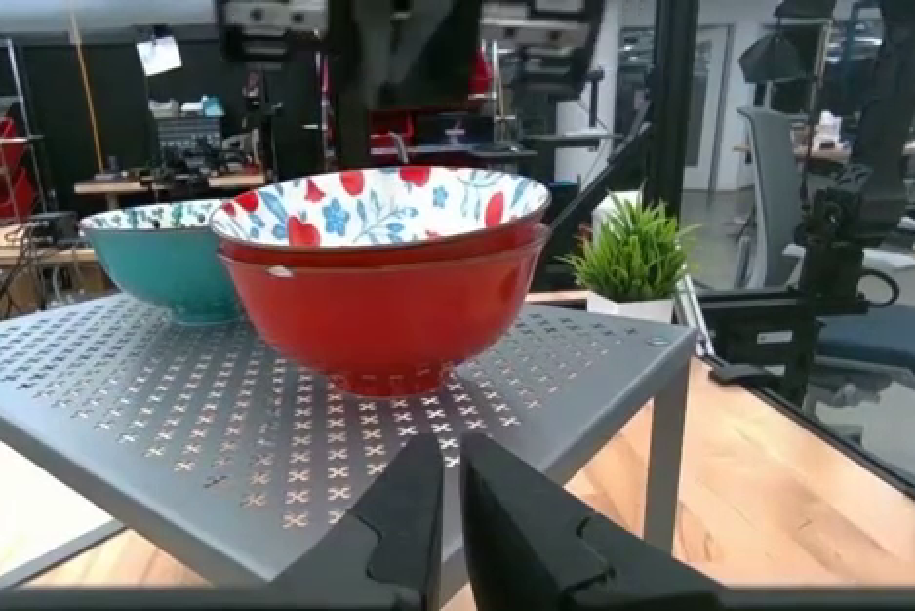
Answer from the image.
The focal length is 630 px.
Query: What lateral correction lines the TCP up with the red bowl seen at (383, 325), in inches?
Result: 0.6 in to the left
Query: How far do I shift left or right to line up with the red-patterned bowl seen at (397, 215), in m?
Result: 0.010 m to the left
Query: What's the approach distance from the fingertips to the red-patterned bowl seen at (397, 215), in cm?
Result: ~18.2 cm
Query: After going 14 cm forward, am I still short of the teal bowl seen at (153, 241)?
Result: Yes
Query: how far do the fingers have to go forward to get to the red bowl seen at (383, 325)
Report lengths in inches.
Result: ~3.2 in
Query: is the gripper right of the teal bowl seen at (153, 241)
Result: Yes
